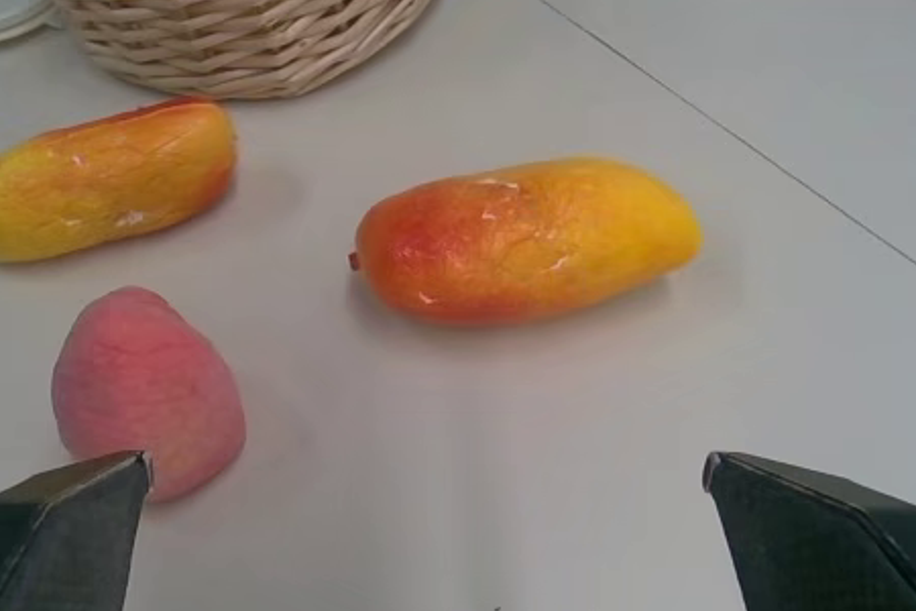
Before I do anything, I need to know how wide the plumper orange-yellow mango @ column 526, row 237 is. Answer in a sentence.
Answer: The breadth of the plumper orange-yellow mango @ column 526, row 237 is about 2.0 inches.
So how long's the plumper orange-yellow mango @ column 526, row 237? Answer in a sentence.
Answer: In real life, the plumper orange-yellow mango @ column 526, row 237 is about 4.4 inches long.
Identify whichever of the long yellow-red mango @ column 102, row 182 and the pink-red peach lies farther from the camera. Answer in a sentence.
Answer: Of the long yellow-red mango @ column 102, row 182 and the pink-red peach, the more distant from the viewpoint is the long yellow-red mango.
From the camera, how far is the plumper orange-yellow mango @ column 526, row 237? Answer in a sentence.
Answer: The plumper orange-yellow mango @ column 526, row 237 sits 10.0 inches from the camera.
